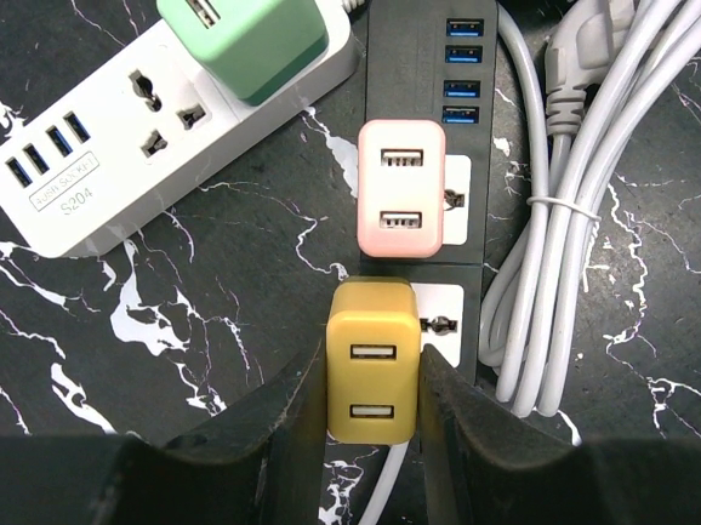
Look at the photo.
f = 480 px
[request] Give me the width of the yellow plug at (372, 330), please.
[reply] 0.024 m
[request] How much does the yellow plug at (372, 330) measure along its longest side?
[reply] 0.049 m
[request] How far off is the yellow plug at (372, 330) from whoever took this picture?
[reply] 0.125 m
